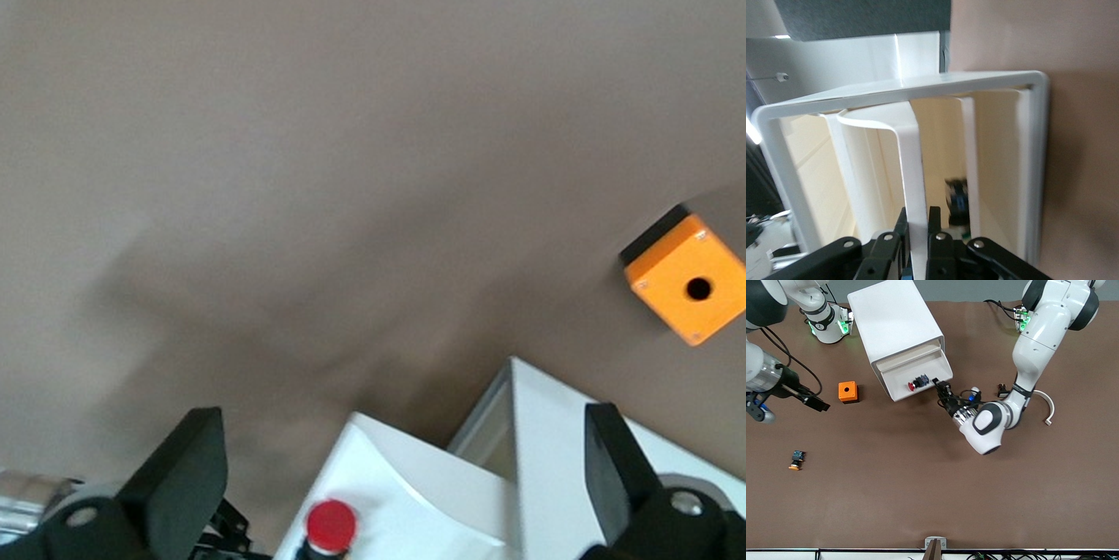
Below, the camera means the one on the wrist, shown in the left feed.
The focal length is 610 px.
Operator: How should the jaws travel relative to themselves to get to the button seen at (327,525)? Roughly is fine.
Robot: left 7 centimeters, down 21 centimeters, forward 25 centimeters
